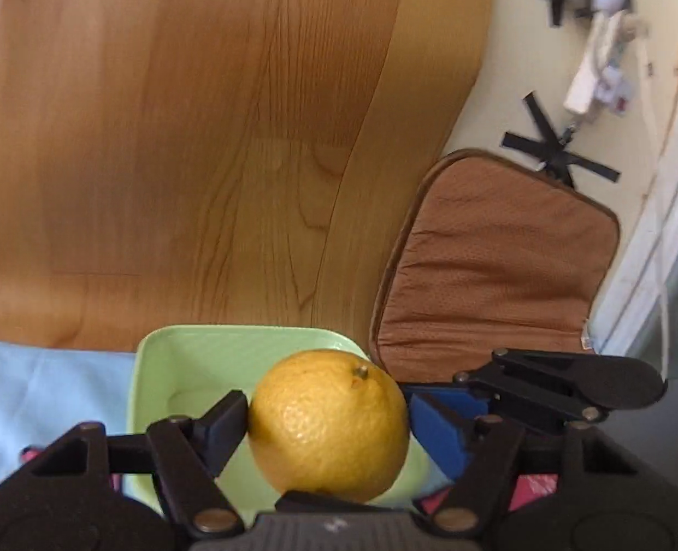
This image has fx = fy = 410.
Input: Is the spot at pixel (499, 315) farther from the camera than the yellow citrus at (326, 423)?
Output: yes
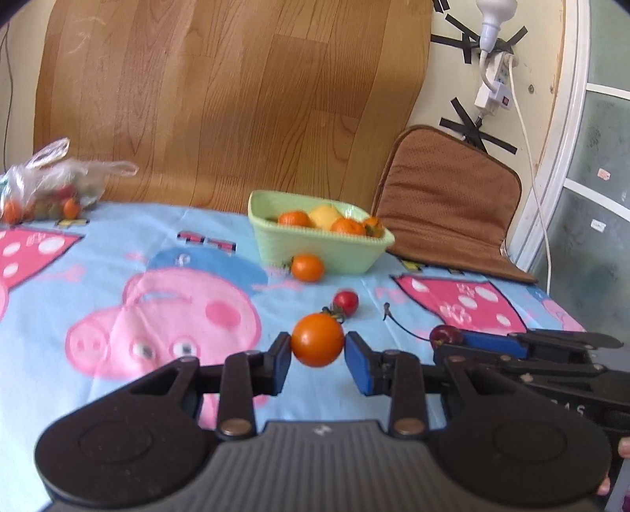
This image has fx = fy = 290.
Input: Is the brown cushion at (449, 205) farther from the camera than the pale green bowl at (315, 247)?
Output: yes
